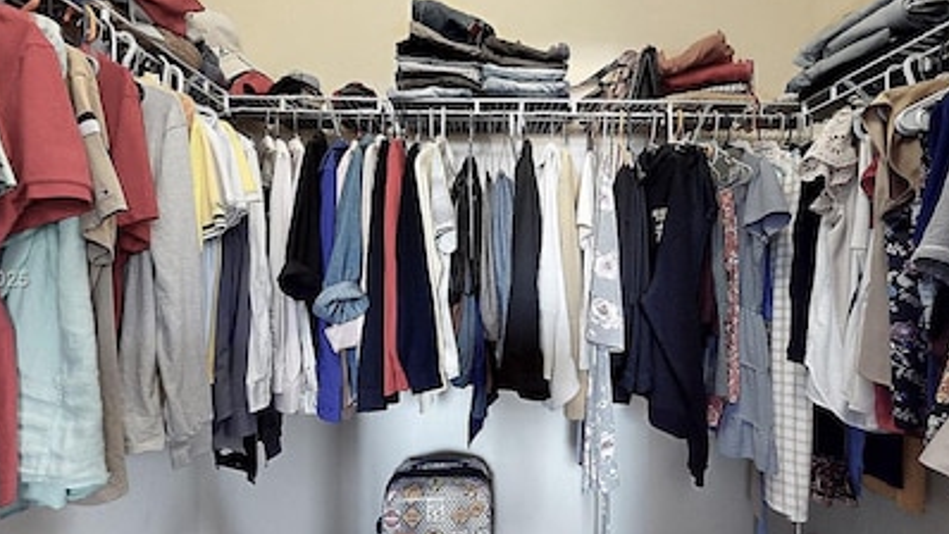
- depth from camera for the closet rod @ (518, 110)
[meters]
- 1.605 meters
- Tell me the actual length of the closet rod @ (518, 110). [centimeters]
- 152.2 centimeters
